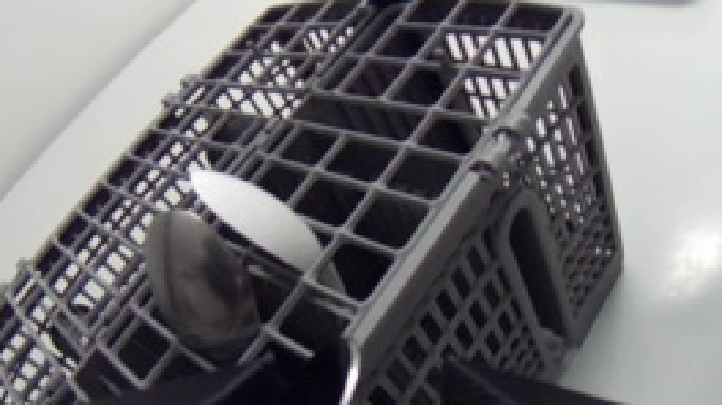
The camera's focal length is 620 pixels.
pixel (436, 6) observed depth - 202 mm
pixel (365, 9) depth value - 214 mm
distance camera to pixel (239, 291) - 129 mm
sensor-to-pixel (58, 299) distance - 180 mm
